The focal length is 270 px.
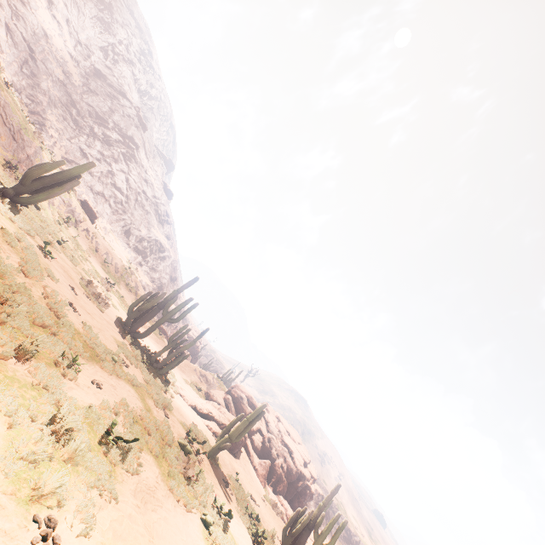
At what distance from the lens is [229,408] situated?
2475 cm

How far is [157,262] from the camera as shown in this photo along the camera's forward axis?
47.5 meters

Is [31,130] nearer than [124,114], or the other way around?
[31,130]

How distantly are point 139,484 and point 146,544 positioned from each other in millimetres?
1405

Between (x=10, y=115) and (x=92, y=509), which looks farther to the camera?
(x=10, y=115)

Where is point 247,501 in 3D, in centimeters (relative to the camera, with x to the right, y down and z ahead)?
(-118, 1080, 1282)

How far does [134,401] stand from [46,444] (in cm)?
510

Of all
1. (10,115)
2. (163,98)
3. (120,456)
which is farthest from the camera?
(163,98)

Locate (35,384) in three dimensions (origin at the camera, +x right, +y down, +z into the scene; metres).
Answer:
(-4.71, 2.22, 5.41)

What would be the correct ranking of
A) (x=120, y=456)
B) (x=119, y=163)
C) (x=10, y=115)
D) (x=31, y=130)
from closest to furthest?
(x=120, y=456) < (x=10, y=115) < (x=31, y=130) < (x=119, y=163)

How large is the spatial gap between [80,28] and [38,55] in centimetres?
2478

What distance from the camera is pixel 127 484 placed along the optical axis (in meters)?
5.75

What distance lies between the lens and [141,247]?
148 feet

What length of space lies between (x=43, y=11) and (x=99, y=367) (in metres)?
56.2

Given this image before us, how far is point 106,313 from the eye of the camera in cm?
1566

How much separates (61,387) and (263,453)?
72.0 feet

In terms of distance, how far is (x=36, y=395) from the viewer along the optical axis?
17.0 ft

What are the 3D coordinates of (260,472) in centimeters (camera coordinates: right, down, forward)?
(-97, 1568, 2139)

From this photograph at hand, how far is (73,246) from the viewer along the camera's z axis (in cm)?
2089

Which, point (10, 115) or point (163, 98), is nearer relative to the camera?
point (10, 115)

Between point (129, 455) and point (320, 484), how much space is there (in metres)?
69.8

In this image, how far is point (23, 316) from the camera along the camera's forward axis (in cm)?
675

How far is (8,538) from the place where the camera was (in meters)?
3.04
